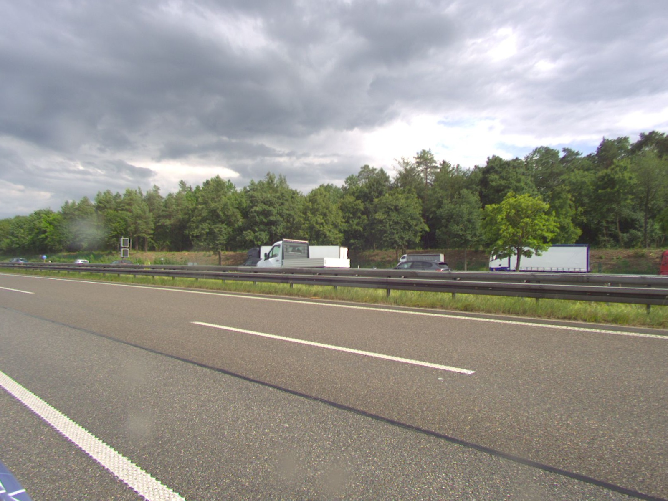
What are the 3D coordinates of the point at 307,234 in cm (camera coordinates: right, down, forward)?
(-426, -249, 6554)

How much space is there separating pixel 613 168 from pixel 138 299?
223 feet

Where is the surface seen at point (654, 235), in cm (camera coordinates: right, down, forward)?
(4742, -218, 6420)

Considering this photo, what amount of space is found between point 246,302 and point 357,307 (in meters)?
3.42

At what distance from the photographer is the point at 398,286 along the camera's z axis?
1167 centimetres

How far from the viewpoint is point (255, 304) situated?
12.1 metres

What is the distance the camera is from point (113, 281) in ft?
73.7

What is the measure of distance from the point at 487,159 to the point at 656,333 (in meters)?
74.0

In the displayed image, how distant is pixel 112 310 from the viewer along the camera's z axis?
1081cm

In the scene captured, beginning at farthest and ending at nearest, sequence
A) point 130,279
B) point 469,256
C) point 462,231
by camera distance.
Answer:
point 469,256
point 462,231
point 130,279

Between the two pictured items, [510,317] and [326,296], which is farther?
[326,296]

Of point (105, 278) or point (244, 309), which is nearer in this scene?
point (244, 309)

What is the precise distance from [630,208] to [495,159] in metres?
23.3

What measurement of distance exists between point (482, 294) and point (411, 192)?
5996 cm

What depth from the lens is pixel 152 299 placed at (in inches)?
535

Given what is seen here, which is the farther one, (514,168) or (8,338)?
(514,168)

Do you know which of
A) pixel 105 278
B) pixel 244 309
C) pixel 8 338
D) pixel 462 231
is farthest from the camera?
pixel 462 231

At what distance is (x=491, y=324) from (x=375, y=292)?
21.0ft

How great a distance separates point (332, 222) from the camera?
6713 centimetres

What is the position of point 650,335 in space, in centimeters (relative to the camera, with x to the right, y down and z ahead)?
(531, 139, 729)

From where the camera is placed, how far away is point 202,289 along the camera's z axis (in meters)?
16.9

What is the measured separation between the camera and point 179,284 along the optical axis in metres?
18.3

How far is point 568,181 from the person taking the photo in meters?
63.8
